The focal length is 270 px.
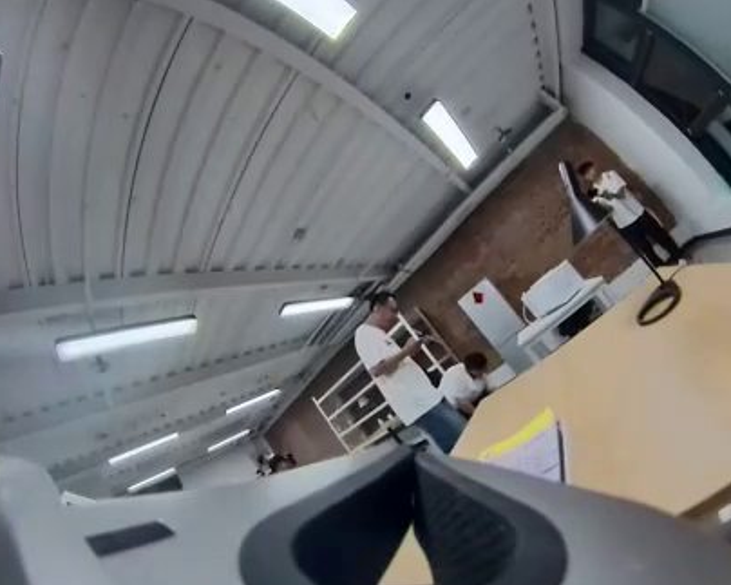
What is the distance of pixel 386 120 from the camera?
1.96 meters

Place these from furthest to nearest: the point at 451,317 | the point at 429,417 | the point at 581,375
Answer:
the point at 451,317, the point at 429,417, the point at 581,375

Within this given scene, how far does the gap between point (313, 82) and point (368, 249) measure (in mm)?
2482

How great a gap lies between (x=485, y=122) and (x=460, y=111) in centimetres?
59.2

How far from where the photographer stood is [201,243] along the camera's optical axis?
215.5 cm

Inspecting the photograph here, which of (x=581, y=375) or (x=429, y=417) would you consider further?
(x=429, y=417)

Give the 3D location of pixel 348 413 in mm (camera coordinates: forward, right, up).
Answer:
(4868, -368, -2270)

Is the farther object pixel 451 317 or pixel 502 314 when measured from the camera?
pixel 451 317

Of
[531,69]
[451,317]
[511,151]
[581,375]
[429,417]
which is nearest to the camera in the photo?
[581,375]

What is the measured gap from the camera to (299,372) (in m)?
5.48

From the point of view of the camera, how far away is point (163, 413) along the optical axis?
12.818 feet

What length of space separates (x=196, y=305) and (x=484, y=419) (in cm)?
285.0

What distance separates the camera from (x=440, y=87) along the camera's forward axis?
2107 mm

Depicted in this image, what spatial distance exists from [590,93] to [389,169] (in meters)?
2.51

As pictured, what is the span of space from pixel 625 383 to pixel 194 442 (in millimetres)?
6869

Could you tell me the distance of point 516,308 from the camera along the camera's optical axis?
3599mm

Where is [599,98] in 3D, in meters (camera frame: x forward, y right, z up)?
(1.999, 2.463, 2.238)

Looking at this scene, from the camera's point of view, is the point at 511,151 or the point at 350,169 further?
the point at 511,151

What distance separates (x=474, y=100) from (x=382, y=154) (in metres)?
1.20

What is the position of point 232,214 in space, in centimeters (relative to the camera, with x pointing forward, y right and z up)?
(213.2, -108.3, 63.1)

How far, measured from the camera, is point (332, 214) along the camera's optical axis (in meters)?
2.86

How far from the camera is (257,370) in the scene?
4.93 m

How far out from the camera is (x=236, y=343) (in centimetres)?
378.5
